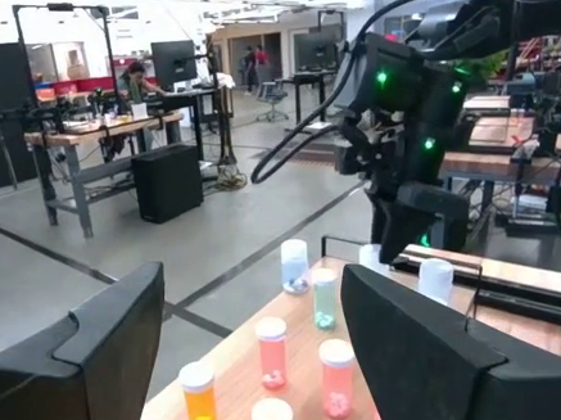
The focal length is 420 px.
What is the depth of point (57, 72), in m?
4.340
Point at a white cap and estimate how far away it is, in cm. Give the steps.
Pixel: (270, 411)
Edge pixels: (252, 418), (292, 418)
Span in the image = 292 − 252 = 40 px
Actual span ≈ 2.6 cm
Depth = focal length × actual span ÷ span in the image = 420 × 2.6 ÷ 40 = 27.3 cm
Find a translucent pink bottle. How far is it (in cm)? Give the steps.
Pixel: (270, 328)
Edge pixels: (270, 317), (272, 389)
Span in the image = √((272 − 270)² + (389 − 317)²) = 72 px
Actual span ≈ 6.7 cm
Depth = focal length × actual span ÷ span in the image = 420 × 6.7 ÷ 72 = 39.1 cm
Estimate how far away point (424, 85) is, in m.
0.401
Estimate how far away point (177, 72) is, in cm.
444.9
